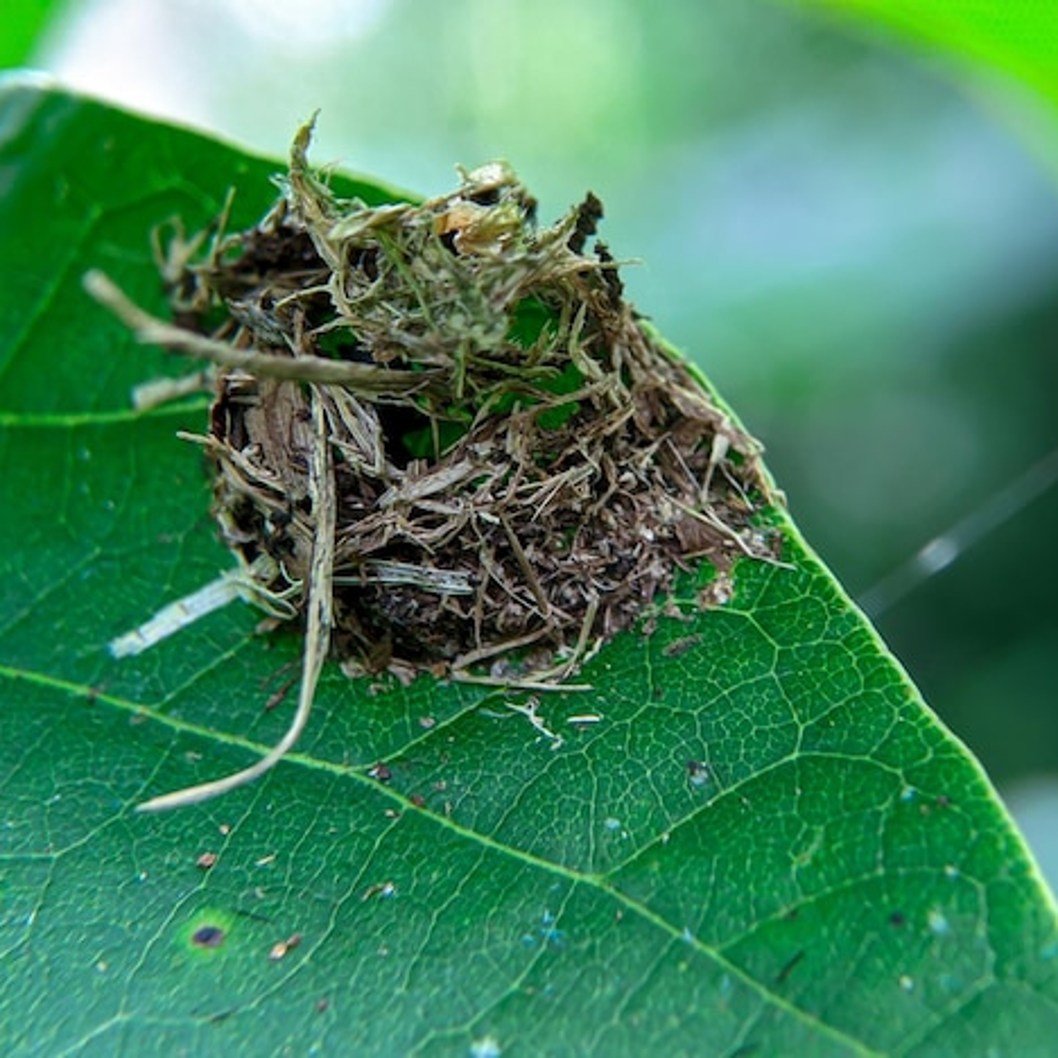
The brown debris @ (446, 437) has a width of 0.029 m.
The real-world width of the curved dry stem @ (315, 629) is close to 0.001 m.
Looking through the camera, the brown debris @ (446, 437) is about 0.060 m away.
